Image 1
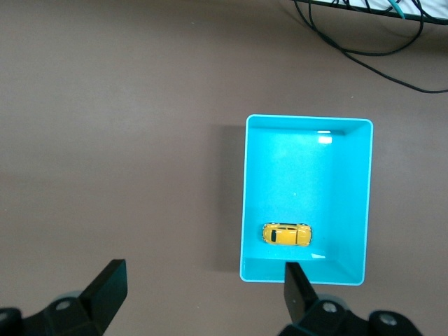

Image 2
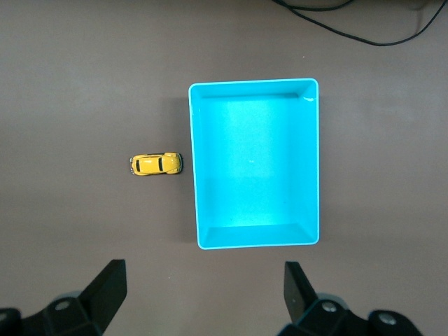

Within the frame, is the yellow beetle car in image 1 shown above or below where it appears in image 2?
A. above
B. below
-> B.
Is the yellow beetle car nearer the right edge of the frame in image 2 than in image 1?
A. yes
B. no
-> B.
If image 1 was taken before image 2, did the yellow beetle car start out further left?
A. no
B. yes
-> A.
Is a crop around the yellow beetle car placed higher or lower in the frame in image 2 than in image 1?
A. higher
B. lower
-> A.
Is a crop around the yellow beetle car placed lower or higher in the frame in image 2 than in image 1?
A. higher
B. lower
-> A.
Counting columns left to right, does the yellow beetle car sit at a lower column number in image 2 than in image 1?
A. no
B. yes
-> B.
